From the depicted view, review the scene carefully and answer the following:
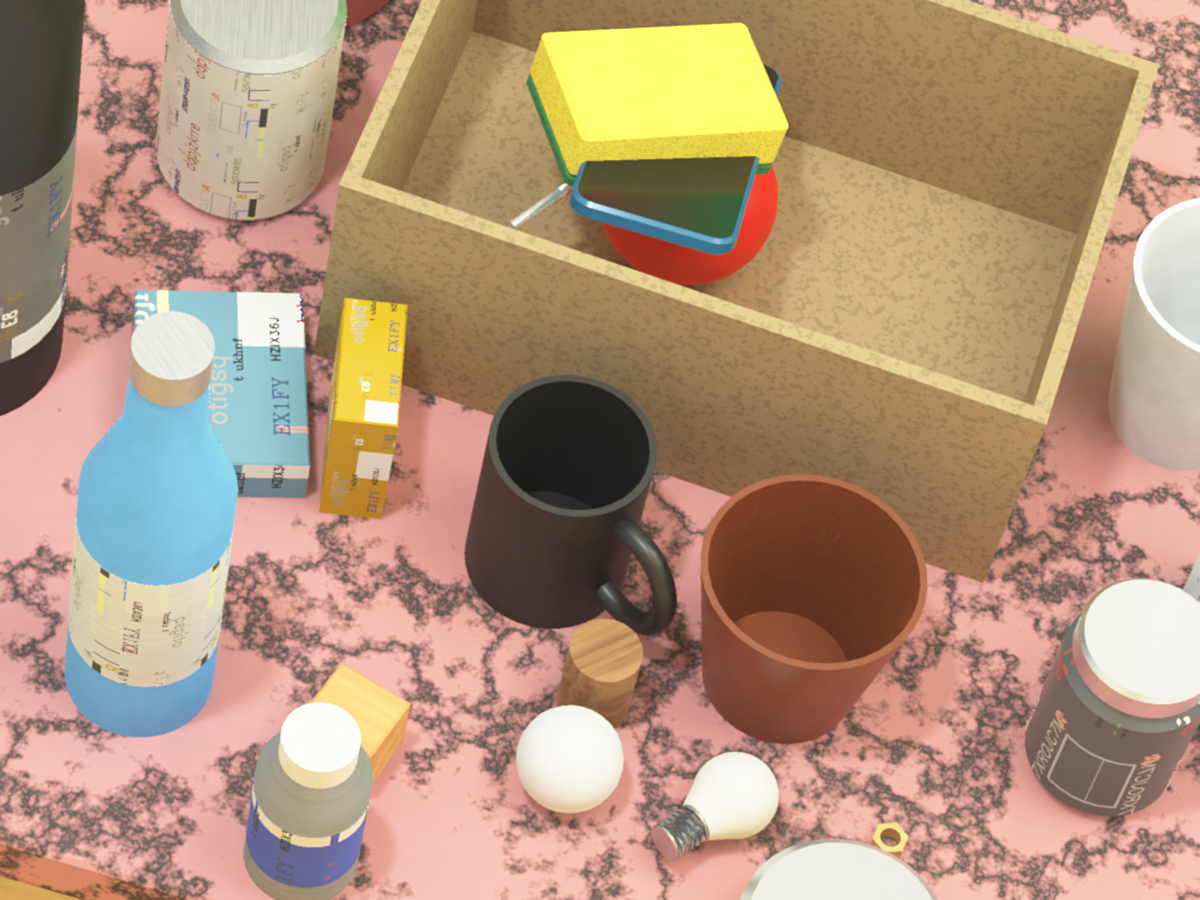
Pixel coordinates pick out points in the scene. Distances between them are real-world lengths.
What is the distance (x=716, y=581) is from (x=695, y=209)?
0.502 ft

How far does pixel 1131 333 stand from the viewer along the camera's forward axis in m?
1.85

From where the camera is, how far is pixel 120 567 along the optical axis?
1659mm

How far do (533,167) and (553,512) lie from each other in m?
0.25

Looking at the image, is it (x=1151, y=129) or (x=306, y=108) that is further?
(x=1151, y=129)

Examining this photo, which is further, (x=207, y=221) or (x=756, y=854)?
(x=207, y=221)

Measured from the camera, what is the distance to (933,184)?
196.8cm

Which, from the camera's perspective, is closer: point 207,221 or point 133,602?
point 133,602

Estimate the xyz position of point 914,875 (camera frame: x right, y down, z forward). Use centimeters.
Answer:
(12.4, 16.7, 173.4)

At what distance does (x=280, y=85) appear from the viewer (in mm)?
1829

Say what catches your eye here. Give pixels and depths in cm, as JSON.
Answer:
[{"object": "box", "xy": [363, 408], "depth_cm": 177.7}, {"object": "can", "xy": [248, 102], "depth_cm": 183.5}]

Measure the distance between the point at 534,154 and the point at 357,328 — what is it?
0.18m

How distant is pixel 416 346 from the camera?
1.85 metres

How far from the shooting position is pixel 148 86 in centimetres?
194.2

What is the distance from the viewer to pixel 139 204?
190.6cm

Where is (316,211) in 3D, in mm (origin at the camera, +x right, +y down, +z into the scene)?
(-123, -104, 1917)

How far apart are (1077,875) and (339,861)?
0.30 meters

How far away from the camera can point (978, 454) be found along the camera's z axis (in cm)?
178.8
